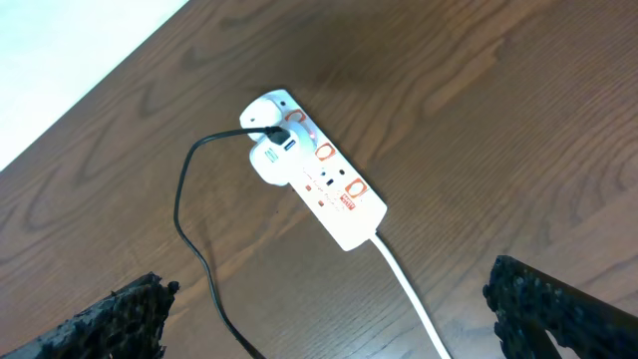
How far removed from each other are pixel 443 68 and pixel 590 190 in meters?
0.20

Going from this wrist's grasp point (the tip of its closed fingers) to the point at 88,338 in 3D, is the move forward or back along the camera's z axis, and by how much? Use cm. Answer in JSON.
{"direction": "back", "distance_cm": 3.0}

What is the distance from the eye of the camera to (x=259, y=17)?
437 mm

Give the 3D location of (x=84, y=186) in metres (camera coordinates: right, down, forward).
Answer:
(-0.330, 0.013, 0.457)

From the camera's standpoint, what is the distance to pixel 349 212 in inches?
13.62

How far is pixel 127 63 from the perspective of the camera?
474mm

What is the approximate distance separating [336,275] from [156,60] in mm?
391

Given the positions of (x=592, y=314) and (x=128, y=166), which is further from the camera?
(x=128, y=166)

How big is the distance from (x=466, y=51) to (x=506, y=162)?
136 millimetres

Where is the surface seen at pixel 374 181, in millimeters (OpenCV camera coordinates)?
(67, 4, 372)

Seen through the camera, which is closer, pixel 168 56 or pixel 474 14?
pixel 474 14

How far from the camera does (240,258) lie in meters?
0.39

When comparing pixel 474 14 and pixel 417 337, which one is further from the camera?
pixel 474 14

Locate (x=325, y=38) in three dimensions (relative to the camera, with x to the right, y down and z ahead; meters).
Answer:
(0.012, -0.179, 0.413)

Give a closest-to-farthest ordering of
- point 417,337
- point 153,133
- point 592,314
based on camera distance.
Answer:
point 592,314 < point 417,337 < point 153,133

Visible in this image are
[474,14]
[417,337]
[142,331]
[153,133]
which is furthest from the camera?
[153,133]

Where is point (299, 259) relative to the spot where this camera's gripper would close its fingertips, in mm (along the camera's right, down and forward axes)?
(-19, 60, 282)

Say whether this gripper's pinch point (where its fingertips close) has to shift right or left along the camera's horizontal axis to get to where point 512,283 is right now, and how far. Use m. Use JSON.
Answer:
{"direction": "right", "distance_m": 0.050}

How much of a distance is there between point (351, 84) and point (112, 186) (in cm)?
35.4

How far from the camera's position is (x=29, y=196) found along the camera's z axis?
1.556ft

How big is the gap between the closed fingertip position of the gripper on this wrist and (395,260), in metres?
0.27

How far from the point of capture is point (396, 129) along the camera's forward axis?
1.235 ft

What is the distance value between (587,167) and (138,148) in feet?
1.77

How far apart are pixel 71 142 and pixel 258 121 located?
309mm

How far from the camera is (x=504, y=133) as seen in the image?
35.0 centimetres

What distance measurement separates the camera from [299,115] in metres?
0.38

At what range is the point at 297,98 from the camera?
408 mm
